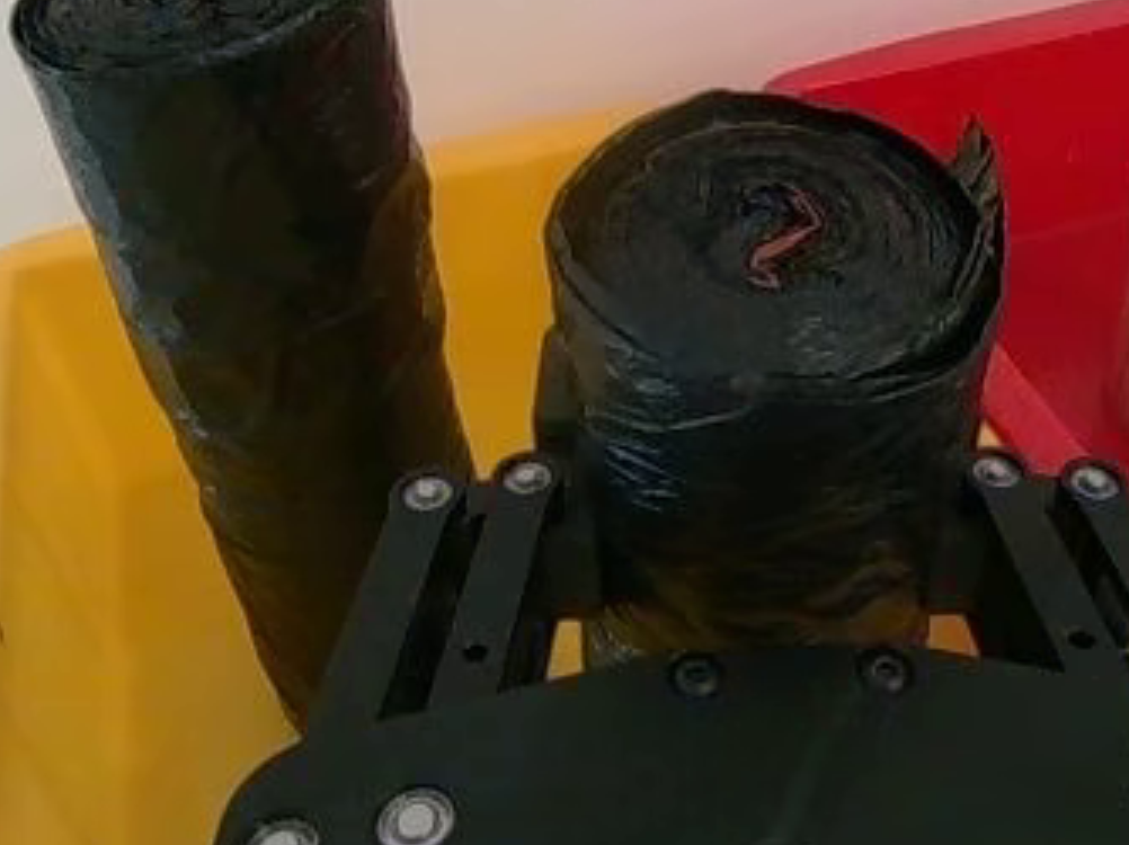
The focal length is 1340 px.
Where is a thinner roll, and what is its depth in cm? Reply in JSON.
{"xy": [211, 59], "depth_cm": 17.7}
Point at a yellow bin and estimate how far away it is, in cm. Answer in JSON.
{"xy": [99, 714], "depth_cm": 28.6}
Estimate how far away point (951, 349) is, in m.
0.140
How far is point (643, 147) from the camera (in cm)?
15.4
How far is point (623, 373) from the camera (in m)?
0.141
